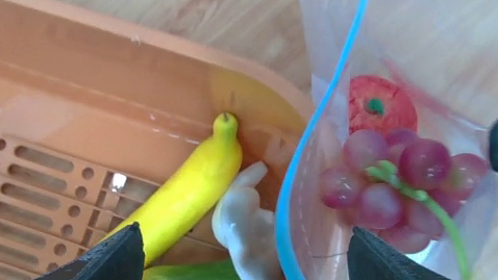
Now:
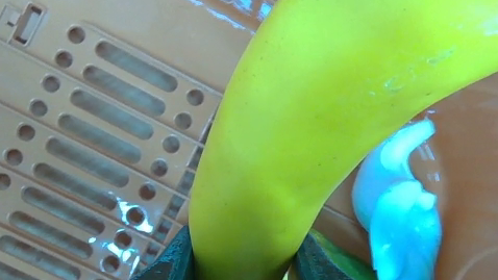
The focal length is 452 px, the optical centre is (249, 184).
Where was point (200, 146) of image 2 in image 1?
[95, 209]
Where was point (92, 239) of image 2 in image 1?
out of view
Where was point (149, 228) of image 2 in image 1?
hidden
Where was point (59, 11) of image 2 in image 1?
out of view
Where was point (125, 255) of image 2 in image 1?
out of view
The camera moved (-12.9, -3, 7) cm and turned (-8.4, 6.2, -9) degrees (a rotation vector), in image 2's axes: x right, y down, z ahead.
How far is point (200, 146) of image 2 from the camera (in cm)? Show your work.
Same point in image 1: (95, 209)
Lens distortion: small
With the camera's turn undone = (95, 209) rotated by (8.4, -6.2, 9) degrees = (40, 113)
Disparity in x = 40 − 200 = -160 px
Pixels from centre = 40 − 249 = -209 px
Depth = (focal length × move right − pixels from centre × move ahead) / disparity = (452 × (-12.9) − (-209) × 7) / (-160) = (-5830.8 − (-1463)) / (-160) = -4367.8 / (-160) = 27.3 cm
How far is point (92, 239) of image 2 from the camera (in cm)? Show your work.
Same point in image 1: out of view, so can't triangulate
Depth by eye ≈ 26.5 cm
